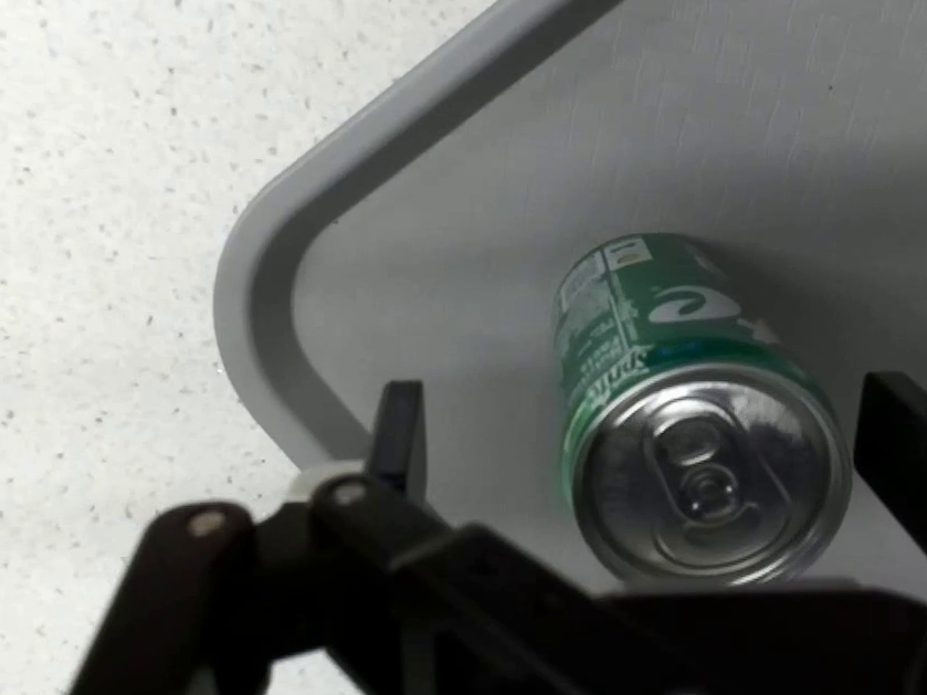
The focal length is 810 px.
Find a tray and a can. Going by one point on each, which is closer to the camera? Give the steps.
Tray: at (877, 104), depth ~ 23.2 cm
Can: at (706, 461), depth ~ 15.6 cm
Depths: 15.6 < 23.2
Closer: can
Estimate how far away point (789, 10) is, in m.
0.225
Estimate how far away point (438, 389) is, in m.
0.267
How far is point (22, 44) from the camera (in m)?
0.239
